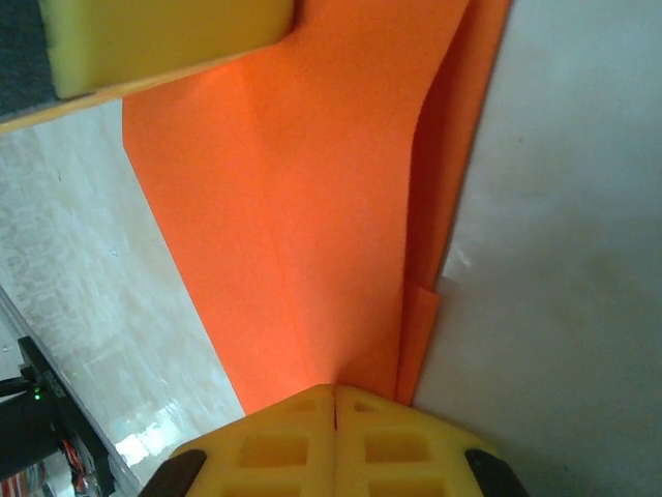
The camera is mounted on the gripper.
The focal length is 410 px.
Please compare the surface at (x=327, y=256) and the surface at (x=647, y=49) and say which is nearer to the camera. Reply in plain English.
The surface at (x=647, y=49) is the nearer one.
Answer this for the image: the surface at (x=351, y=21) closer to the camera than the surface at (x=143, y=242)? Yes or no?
Yes.
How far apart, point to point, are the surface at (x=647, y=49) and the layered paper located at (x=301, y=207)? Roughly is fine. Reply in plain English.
Somewhere around 6 centimetres.
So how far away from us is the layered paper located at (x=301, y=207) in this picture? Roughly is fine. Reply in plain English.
I'd say 8 centimetres.
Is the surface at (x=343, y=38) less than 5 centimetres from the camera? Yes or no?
No.
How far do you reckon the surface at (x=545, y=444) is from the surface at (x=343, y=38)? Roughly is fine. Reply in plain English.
About 7 centimetres.
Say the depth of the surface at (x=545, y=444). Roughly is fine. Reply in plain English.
The camera is 6 centimetres from the surface at (x=545, y=444).
